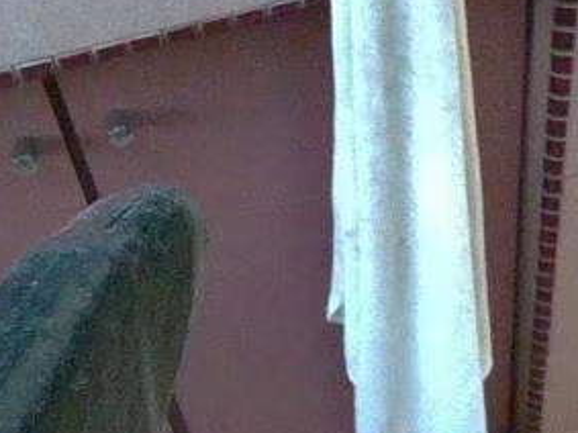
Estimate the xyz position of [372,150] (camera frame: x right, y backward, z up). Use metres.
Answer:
(0.049, -0.482, 0.040)

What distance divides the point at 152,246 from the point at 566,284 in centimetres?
72.9

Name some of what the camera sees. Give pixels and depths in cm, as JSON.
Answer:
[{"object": "hanging towel", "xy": [397, 105], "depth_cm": 46.5}]

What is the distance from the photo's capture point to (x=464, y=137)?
46.8cm

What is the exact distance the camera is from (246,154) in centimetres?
57.4

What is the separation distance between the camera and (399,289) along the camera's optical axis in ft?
1.814

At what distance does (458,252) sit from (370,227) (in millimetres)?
58

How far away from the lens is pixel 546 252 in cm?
72.9

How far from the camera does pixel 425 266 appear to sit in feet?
1.742

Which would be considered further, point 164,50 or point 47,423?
point 164,50

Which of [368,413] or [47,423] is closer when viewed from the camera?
[47,423]

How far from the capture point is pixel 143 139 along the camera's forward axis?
21.39 inches

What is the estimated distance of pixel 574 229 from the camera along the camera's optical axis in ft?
2.333

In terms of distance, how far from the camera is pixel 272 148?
1.894ft

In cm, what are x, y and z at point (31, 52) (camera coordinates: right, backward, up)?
(-13.1, -43.1, 8.5)

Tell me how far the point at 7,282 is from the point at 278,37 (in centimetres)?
46.4

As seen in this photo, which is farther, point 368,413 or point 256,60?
point 368,413

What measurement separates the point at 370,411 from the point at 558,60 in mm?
311
